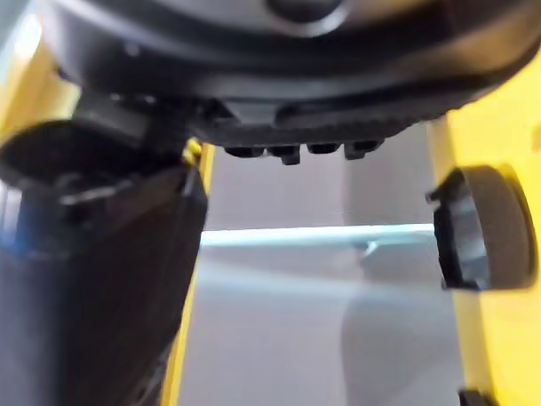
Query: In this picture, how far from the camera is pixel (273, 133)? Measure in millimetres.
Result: 77mm
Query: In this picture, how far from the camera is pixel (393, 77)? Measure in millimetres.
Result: 50mm
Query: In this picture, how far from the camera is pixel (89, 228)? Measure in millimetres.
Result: 39mm
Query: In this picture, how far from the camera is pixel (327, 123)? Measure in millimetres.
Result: 64mm
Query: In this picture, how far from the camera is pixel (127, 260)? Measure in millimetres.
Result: 47mm
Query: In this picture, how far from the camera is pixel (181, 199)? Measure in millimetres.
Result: 60mm
